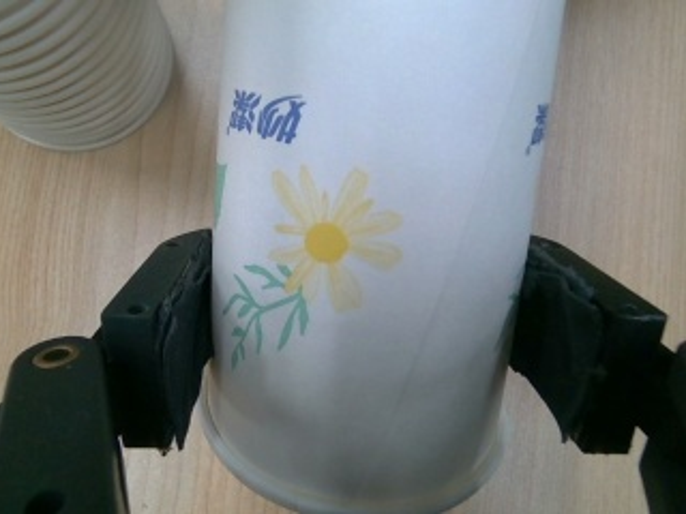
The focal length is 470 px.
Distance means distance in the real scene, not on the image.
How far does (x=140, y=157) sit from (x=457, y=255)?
13.9 cm

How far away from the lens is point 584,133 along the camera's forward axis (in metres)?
0.19

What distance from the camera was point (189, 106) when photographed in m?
0.17

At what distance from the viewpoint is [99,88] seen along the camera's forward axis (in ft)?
0.44

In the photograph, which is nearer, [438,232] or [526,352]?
[438,232]

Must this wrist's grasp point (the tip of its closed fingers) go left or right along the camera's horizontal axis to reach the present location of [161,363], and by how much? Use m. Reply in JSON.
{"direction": "left", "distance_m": 0.029}

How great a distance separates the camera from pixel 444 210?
0.06 m

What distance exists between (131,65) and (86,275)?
0.243 ft

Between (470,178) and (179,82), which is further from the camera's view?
(179,82)

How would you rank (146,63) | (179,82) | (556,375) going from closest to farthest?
1. (556,375)
2. (146,63)
3. (179,82)

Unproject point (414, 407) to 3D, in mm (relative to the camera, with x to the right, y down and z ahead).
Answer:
(11, 25, 76)

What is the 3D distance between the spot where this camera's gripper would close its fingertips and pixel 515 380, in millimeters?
93

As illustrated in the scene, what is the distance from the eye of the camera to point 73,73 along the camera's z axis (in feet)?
0.40

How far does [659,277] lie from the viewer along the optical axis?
0.602ft

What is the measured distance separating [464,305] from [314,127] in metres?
0.03

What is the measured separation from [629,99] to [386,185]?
0.18 metres

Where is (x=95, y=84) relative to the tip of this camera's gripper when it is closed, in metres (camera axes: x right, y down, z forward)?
(-0.075, -0.058, 0.018)

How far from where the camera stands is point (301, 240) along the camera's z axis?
0.07 m

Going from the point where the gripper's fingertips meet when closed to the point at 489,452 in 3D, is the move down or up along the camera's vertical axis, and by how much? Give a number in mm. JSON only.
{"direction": "down", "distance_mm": 32}

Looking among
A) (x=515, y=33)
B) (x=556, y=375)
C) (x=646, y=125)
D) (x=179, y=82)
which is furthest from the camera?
(x=646, y=125)

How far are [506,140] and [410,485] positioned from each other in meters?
0.06

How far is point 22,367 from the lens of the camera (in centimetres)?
6.0

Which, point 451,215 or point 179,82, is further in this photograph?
point 179,82

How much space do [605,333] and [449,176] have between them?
0.109 feet

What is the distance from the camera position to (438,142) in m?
0.06

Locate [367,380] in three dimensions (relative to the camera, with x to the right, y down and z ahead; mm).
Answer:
(4, 19, 73)

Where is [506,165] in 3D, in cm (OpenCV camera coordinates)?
(2.3, -1.3, 6.7)
